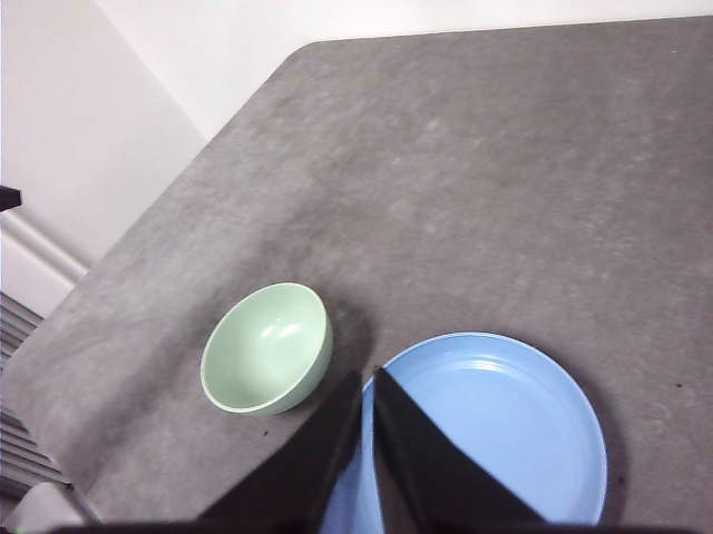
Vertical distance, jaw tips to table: 11.3 inches
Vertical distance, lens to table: 15.4 inches
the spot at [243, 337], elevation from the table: 0.8 inches
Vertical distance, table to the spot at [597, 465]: 0.6 inches
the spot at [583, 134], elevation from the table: 0.0 inches
